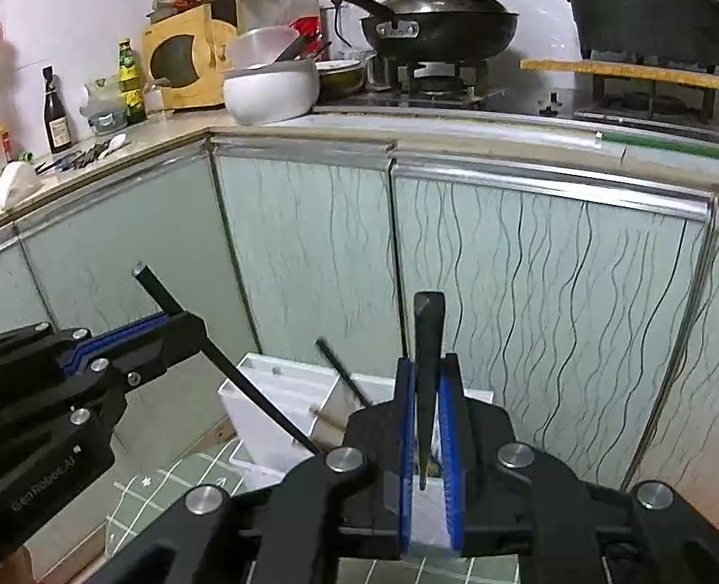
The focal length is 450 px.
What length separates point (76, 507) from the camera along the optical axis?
0.757 meters

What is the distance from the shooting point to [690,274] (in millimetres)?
437

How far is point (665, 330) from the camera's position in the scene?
0.490 m

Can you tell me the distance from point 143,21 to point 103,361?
4.684ft

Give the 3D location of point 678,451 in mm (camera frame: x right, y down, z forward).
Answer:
(484, 262, 541)

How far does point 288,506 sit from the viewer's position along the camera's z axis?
7.1cm

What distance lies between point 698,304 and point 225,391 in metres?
0.543

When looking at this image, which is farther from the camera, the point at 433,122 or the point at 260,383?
the point at 433,122

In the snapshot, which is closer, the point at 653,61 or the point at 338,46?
the point at 653,61

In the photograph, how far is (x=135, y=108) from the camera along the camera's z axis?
1140mm

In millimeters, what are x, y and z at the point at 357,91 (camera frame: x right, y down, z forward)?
(-13, -445, 934)

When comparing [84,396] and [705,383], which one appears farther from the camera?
[705,383]

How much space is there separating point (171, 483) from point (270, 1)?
1.095 metres

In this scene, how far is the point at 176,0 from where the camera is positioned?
3.226 ft

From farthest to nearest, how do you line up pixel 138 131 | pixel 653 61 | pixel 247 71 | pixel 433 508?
pixel 138 131 → pixel 247 71 → pixel 653 61 → pixel 433 508

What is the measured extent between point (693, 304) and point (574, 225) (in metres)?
0.188

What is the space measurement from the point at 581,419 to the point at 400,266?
1.289ft

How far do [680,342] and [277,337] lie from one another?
2.818ft

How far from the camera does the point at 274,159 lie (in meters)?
0.781

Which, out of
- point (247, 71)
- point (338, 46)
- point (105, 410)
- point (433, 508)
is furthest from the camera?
point (338, 46)

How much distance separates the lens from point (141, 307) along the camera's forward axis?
2.793ft

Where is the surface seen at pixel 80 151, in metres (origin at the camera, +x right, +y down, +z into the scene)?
(-0.703, -0.327, 0.917)

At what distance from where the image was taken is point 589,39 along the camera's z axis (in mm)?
600
